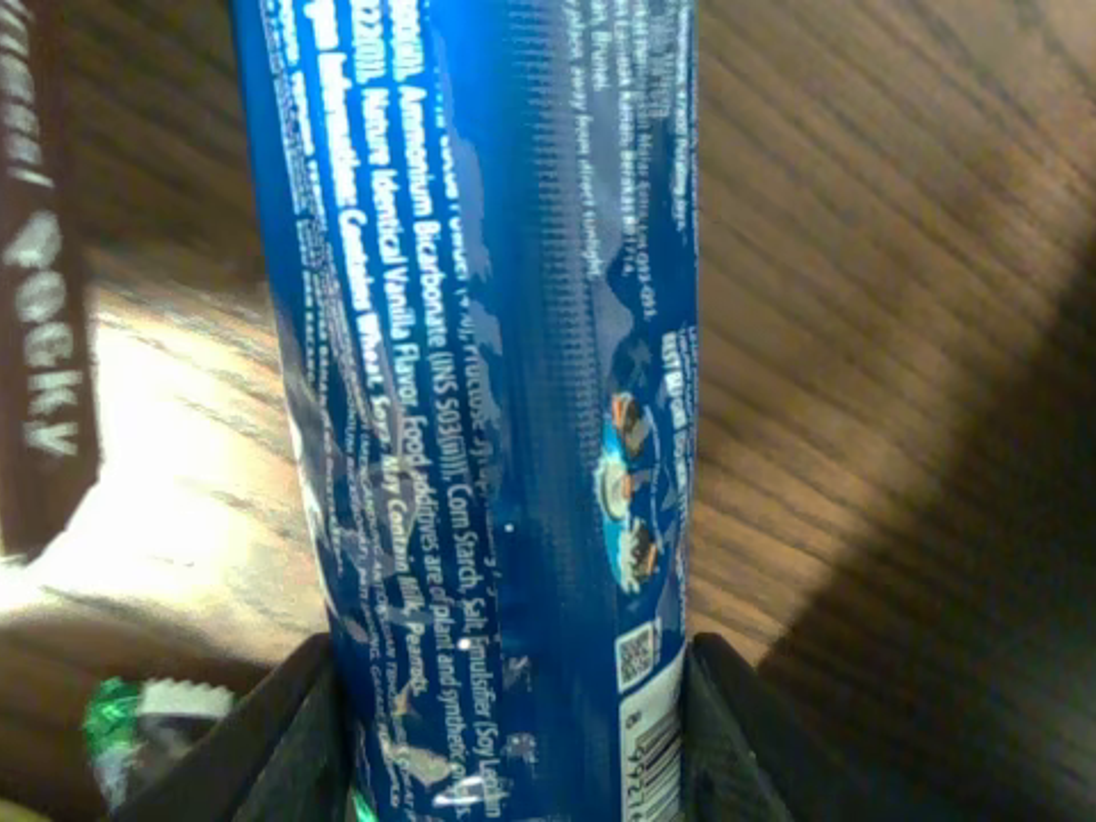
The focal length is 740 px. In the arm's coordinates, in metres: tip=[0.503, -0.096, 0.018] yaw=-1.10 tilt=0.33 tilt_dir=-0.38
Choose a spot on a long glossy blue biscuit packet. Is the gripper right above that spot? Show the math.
Long glossy blue biscuit packet: at (473, 124)
Where the gripper would land: (499, 673)
Error right in the picture ≈ -0.008 m
Error up in the picture ≈ 0.064 m
Picture right, in the arm's axes = (cos(yaw), sin(yaw)) = (cos(-1.10), sin(-1.10)) = (0.454, -0.891)
Picture up, in the arm's axes = (-sin(yaw), cos(yaw)) = (0.891, 0.454)
Move = error right × picture right + error up × picture up = -0.008 × (0.454, -0.891) + 0.064 × (0.891, 0.454) = (0.053, 0.036) m
New position = tip + move = (0.503, -0.096) + (0.053, 0.036) = (0.556, -0.060) m
Distance to move = √(0.053² + 0.036²) = 0.064 m
Lined up (within 0.02 m)? 0.064 ≥ 0.02, so no
